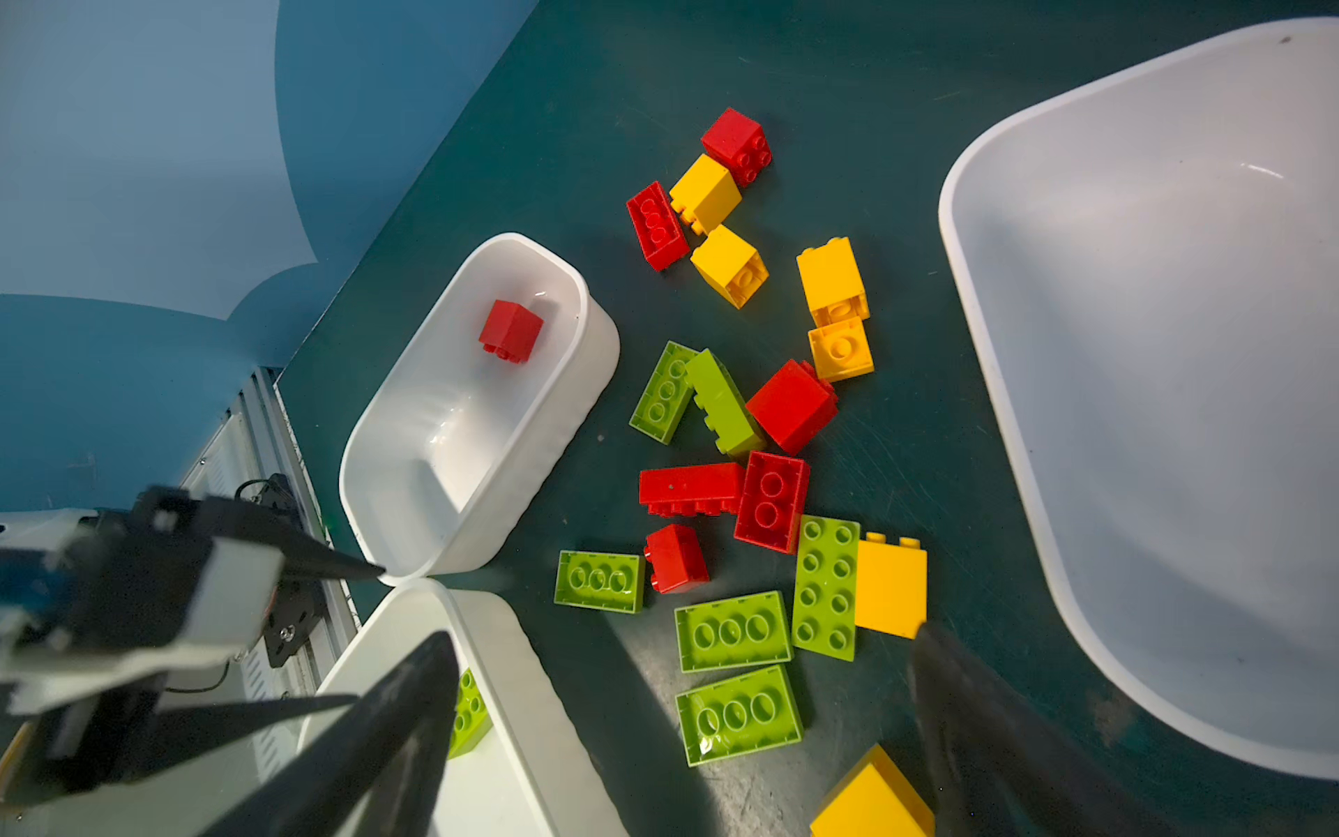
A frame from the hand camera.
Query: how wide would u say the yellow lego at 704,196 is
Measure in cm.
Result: 4 cm
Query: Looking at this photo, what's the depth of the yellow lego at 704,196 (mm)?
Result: 342 mm
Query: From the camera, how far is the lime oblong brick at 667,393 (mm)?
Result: 333 mm
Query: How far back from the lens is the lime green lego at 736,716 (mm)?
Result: 250 mm
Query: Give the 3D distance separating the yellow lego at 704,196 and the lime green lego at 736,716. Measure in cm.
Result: 31 cm
